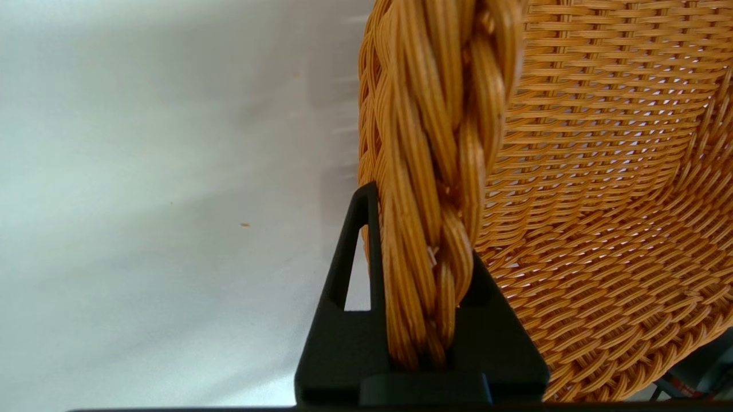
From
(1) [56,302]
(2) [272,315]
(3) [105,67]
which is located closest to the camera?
(3) [105,67]

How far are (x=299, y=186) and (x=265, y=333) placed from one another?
0.080 meters

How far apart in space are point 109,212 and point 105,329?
0.167 feet

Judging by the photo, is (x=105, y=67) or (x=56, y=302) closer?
(x=105, y=67)

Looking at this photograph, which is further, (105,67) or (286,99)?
(286,99)

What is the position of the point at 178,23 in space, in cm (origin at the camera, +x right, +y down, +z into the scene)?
(-5.8, -5.7, 11.0)

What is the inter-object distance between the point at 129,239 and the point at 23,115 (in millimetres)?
48

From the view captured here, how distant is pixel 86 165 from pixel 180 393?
117 millimetres

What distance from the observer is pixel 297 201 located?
158 millimetres

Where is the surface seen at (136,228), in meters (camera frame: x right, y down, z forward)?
(-0.084, 0.006, 0.130)

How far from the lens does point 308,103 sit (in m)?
0.141

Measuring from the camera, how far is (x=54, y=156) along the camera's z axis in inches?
4.32

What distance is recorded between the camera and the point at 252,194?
0.147 meters

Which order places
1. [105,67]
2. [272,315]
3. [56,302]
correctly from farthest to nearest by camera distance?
1. [272,315]
2. [56,302]
3. [105,67]

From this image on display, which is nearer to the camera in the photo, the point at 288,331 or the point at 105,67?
the point at 105,67

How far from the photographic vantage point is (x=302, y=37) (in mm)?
129

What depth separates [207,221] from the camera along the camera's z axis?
0.468 ft

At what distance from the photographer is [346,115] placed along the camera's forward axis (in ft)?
0.497

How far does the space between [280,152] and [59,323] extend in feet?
0.332

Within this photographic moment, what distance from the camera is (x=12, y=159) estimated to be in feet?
0.346

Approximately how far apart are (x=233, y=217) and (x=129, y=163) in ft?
0.134

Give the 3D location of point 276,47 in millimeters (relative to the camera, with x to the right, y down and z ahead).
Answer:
(-33, -56, 127)

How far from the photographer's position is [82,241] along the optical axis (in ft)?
0.406
